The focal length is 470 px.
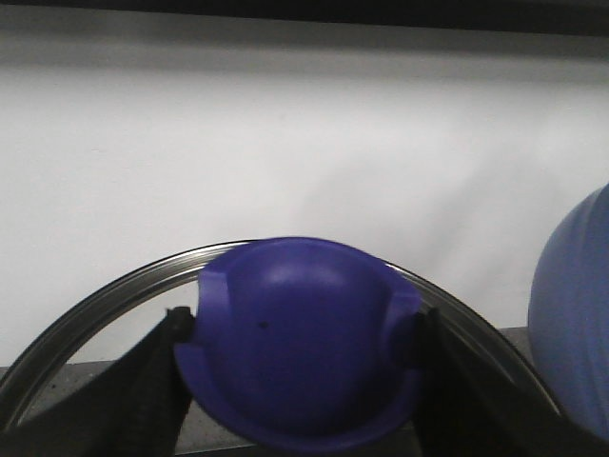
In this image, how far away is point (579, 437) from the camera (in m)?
0.067

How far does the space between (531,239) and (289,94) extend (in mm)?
269

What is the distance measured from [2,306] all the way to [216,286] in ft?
1.138

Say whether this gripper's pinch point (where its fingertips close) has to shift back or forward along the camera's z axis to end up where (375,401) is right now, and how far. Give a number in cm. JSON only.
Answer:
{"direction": "back", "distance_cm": 1.7}

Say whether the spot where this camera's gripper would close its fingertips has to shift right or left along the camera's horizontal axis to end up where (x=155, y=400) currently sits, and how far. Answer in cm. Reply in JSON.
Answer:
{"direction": "left", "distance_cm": 2.7}

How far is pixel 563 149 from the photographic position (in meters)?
0.398

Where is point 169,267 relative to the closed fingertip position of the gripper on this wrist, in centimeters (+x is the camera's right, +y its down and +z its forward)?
(-5.0, -1.2, 6.0)

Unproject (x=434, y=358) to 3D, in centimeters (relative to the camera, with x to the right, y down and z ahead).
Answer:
(2.7, 3.1, 9.9)

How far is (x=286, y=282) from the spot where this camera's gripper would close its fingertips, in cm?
1.6

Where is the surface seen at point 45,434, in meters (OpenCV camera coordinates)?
(-0.035, 0.030, 0.063)

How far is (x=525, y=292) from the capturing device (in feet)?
1.551

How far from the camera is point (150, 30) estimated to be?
0.967 feet

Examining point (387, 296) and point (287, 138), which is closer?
point (387, 296)

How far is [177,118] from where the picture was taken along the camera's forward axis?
0.324 metres

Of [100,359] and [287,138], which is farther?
[100,359]

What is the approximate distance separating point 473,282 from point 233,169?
0.258 meters

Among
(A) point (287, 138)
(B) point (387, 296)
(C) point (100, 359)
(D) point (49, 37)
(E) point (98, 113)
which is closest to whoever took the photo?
(B) point (387, 296)

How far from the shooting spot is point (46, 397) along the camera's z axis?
15.4 cm

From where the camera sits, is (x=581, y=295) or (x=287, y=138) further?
(x=287, y=138)

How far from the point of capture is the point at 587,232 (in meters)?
0.208

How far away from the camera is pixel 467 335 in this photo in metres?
0.172

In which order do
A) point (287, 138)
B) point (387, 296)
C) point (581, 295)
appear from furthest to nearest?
point (287, 138)
point (581, 295)
point (387, 296)

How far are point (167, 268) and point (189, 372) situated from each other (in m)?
0.089

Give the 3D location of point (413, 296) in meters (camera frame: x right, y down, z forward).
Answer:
(0.025, 0.020, 0.110)

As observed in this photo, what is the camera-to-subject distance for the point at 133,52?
0.981 feet

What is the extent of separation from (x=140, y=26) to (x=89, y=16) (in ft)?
0.094

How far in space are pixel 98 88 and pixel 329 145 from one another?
16.3 cm
